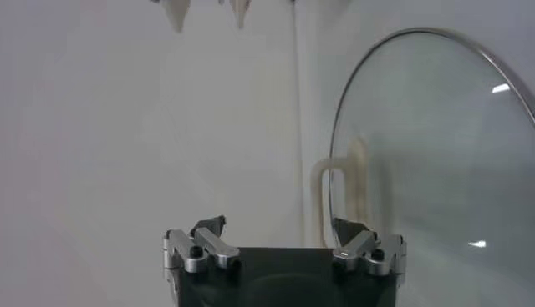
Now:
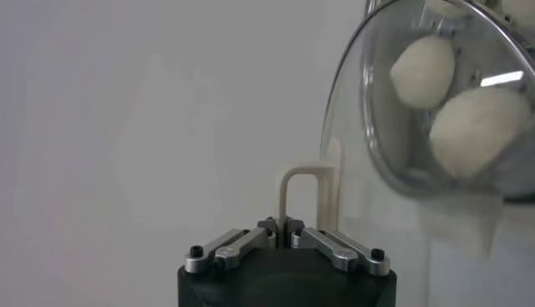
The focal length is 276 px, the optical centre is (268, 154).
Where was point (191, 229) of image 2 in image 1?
[56, 160]
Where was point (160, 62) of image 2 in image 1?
out of view
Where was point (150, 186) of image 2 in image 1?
[4, 117]
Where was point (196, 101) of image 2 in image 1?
[53, 26]
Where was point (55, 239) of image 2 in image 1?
out of view
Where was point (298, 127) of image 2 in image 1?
[161, 47]
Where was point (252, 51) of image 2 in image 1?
out of view
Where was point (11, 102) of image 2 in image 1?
out of view
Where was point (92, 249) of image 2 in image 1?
out of view
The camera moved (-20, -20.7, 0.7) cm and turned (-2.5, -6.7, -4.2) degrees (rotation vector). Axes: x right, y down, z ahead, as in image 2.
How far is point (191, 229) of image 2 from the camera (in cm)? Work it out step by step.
Match in image 1: (56, 160)
Lens distortion: small
Without the rotation = (56, 160) rotated by (2.5, 6.7, 4.2) degrees = (104, 135)
Disparity in y = 135 - 229 = -94 px
Pixels from centre = 135 - 154 = -19 px
Depth = (focal length * move down - pixels from centre * move ahead) / disparity = (276 * (-20.7) - (-19) * 0.7) / (-94) = (-5713.2 - (-13.3)) / (-94) = -5699.9 / (-94) = 60.6 cm
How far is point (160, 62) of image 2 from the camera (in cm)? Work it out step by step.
Match in image 1: out of view, so can't triangulate
Depth by eye ~ 57.0 cm
